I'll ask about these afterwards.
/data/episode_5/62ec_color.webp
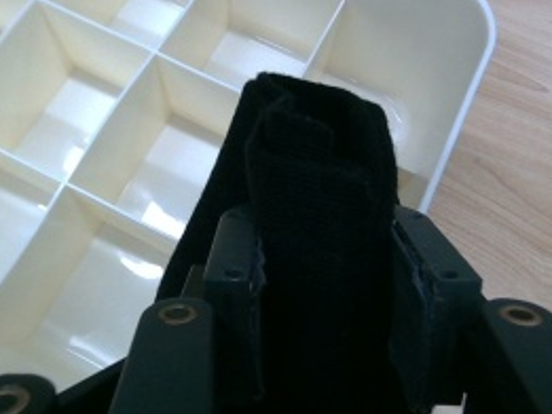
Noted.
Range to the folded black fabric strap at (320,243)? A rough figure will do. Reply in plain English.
That's 8 centimeters.
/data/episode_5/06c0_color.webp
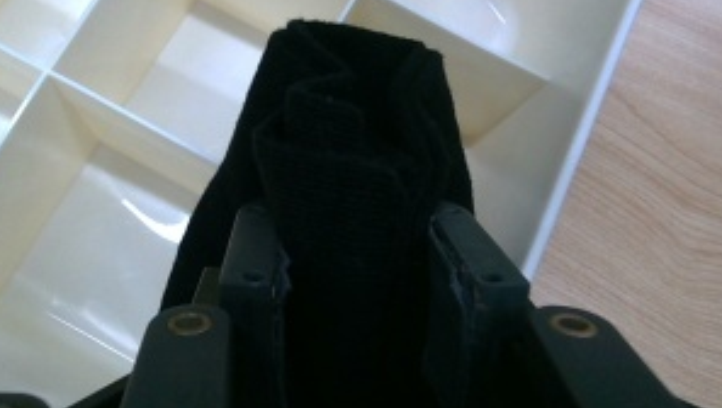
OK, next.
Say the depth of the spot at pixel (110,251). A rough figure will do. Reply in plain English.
Close to 16 centimeters.
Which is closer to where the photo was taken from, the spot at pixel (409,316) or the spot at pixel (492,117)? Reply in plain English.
Pretty sure it's the spot at pixel (409,316).
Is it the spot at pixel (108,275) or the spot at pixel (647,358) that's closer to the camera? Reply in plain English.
Going with the spot at pixel (108,275).
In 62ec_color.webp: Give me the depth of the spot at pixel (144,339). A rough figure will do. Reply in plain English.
It's roughly 6 centimeters from the lens.
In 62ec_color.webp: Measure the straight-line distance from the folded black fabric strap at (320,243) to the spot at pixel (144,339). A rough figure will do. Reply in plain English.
roughly 3 centimeters
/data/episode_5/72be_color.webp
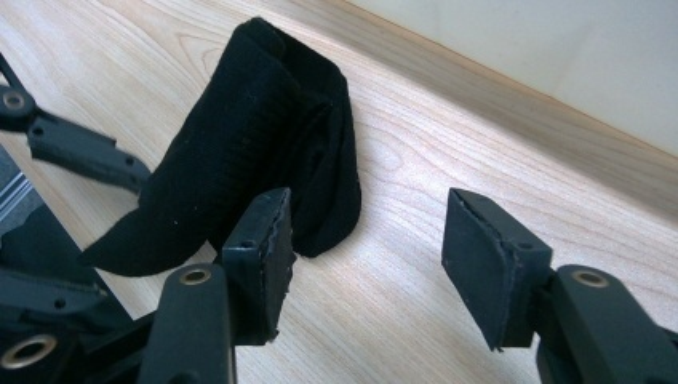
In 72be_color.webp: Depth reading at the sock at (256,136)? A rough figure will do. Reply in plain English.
Somewhere near 13 centimeters.
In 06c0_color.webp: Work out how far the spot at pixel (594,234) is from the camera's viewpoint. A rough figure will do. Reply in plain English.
19 centimeters from the camera.
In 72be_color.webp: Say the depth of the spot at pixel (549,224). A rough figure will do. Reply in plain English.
13 centimeters or so.
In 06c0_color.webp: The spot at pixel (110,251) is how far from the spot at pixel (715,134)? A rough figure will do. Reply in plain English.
Around 22 centimeters.
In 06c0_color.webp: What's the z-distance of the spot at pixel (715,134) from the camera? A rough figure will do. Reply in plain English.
Roughly 21 centimeters from the viewpoint.
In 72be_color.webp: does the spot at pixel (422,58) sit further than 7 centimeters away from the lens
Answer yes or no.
yes
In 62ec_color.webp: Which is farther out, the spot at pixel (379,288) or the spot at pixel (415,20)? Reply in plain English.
The spot at pixel (415,20) lies farther out.
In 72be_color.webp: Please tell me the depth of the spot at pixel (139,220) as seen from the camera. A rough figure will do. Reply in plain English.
Estimated at 13 centimeters.
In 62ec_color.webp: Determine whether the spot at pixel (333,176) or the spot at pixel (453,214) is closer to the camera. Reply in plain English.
I'd say the spot at pixel (333,176).
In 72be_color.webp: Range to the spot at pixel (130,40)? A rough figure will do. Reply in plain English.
23 centimeters, roughly.
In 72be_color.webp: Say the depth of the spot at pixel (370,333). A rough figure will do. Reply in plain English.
That's 14 centimeters.
